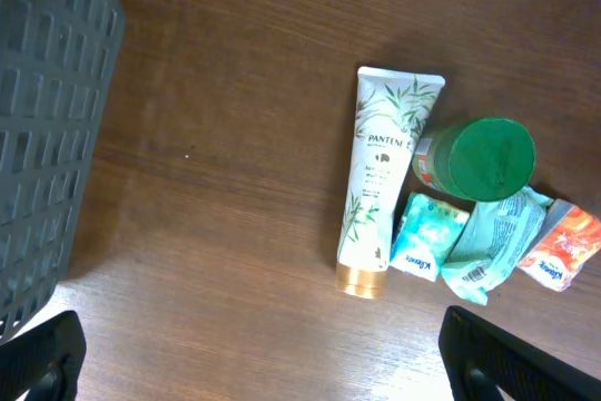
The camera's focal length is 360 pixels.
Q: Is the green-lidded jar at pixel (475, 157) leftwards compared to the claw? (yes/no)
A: No
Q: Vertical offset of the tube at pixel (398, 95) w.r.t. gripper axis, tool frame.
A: Up 1.5 cm
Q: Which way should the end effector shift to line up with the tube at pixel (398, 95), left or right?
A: Right
